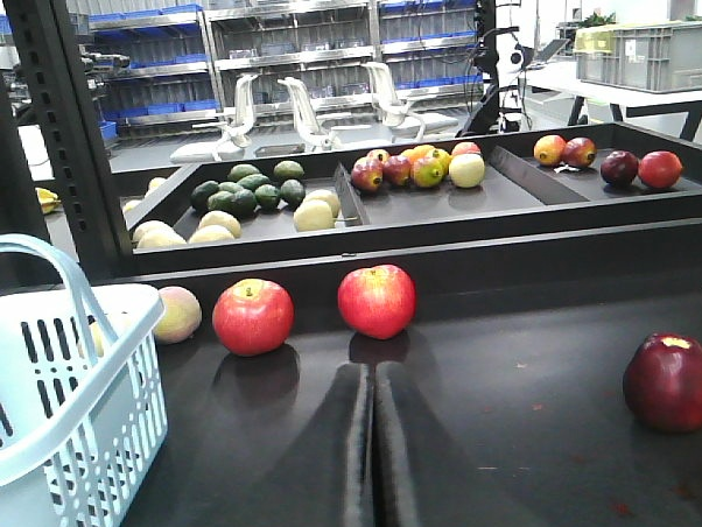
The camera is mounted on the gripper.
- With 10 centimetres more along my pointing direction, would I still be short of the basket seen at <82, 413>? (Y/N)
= Y.
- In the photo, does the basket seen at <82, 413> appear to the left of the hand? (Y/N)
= Y.
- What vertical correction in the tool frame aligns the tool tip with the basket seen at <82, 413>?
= 16.0 centimetres down.
